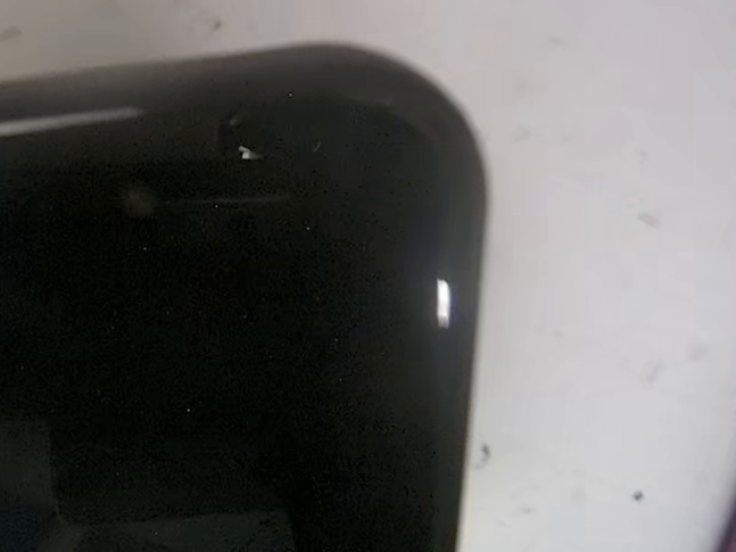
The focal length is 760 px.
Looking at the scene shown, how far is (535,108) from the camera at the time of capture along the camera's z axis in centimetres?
13.7

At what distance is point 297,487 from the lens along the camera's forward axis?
85 millimetres

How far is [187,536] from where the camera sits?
0.276ft

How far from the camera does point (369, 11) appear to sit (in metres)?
0.120

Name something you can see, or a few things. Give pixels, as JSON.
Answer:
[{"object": "phone", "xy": [98, 411]}]

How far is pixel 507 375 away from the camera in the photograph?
0.146 m

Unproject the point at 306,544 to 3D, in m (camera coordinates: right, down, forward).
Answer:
(-0.008, 0.028, 0.088)

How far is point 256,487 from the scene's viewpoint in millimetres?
84

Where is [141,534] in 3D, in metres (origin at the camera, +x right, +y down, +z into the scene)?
(-0.025, 0.027, 0.083)

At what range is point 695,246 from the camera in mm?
158

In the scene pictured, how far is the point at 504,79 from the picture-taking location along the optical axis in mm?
133
